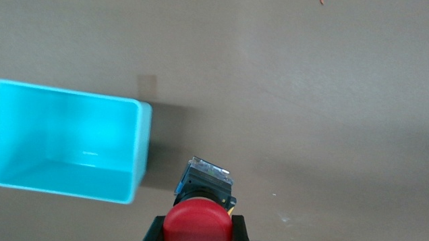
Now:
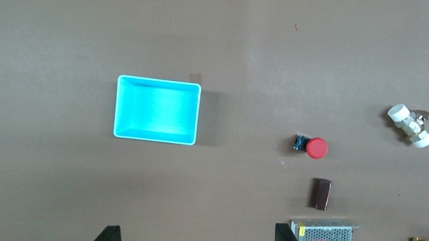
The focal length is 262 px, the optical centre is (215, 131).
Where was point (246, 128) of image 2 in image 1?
[229, 165]
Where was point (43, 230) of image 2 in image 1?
out of view
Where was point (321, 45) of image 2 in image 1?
[361, 32]
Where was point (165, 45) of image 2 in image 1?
[97, 26]
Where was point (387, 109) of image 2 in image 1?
out of view
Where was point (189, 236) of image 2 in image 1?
out of view
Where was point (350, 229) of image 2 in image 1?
out of view
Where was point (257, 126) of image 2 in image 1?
[246, 163]
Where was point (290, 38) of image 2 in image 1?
[309, 18]
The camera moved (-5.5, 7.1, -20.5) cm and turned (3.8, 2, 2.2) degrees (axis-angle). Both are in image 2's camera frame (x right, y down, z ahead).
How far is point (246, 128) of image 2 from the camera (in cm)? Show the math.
Match in image 1: (229, 165)
Lens distortion: small
Corrected for the turn = (229, 165) rotated by (-3.8, -2, -2.2) degrees = (222, 182)
Parallax in y = 182 - 128 = 54 px
Pixels from centre = 182 - 131 = 51 px
Depth = (focal length × move down - pixels from centre × move ahead) / parallax = (262 × 7.1 - 51 × (-20.5)) / 54 = (1860.2 - (-1045.5)) / 54 = 2905.7 / 54 = 53.8 cm
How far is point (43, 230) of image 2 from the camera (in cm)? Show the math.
Match in image 1: out of view, so can't triangulate
Depth ≈ 54.3 cm
